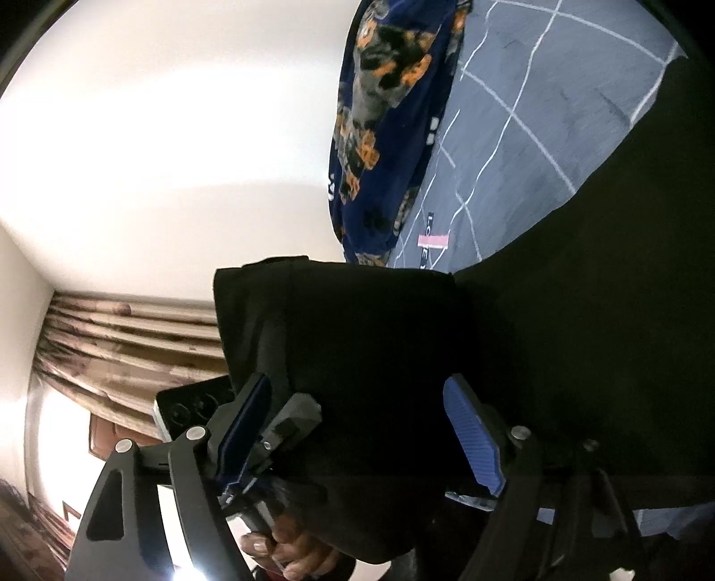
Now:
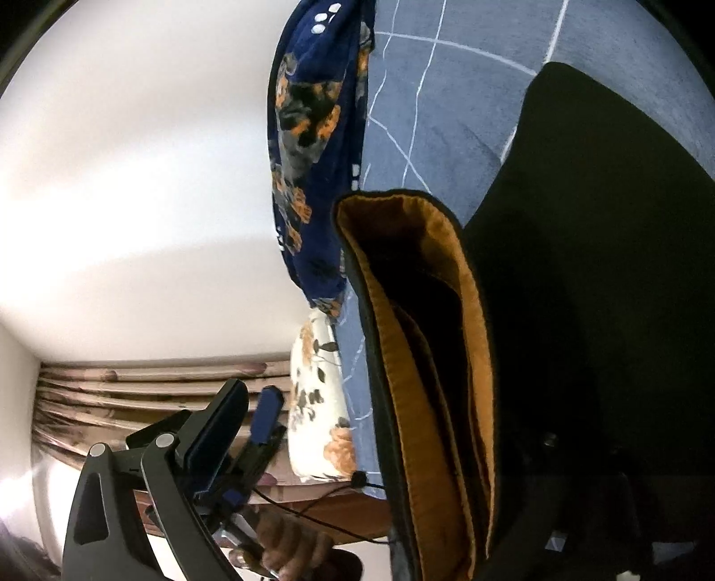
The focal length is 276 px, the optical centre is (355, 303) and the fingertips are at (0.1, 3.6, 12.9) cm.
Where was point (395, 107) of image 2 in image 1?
[499, 62]
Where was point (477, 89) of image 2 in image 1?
[606, 58]
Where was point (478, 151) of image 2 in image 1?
[606, 110]
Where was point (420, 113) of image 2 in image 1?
[534, 69]
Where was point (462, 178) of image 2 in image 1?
[582, 132]
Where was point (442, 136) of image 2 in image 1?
[561, 91]
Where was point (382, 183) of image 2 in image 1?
[471, 134]
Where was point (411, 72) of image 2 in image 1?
[523, 33]
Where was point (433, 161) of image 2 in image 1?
[547, 113]
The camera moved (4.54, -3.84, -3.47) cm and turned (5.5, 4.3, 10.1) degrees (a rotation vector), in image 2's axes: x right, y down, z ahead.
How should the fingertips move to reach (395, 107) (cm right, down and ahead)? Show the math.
Match in image 1: (499, 62)
Lens distortion: too large to triangulate
Depth by eye ≈ 23.0 cm
Right of the camera ≈ 4.1 cm
Down from the camera ≈ -20.2 cm
Offset = (right, down, depth) − fingertips = (4.1, -20.2, 23.0) − (0.1, 3.6, 12.9) = (4.0, -23.8, 10.1) cm
If I closed now, would that point be between the fingertips? no
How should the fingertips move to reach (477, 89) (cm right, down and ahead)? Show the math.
Match in image 1: (606, 58)
Lens distortion: too large to triangulate
Depth by eye ≈ 11.4 cm
Right of the camera ≈ 7.2 cm
Down from the camera ≈ -12.6 cm
Offset = (right, down, depth) − fingertips = (7.2, -12.6, 11.4) − (0.1, 3.6, 12.9) = (7.1, -16.2, -1.5) cm
If I closed now, would that point be between the fingertips? no
